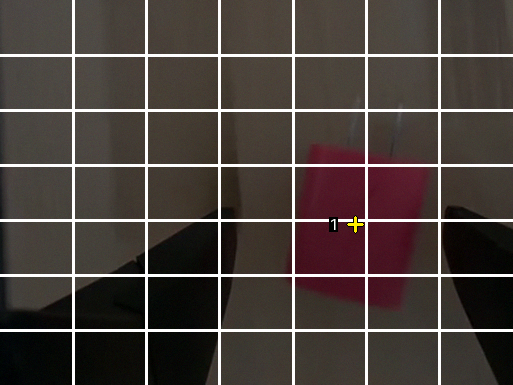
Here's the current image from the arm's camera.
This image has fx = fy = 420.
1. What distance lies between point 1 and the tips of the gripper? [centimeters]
Around 0.5 cm.
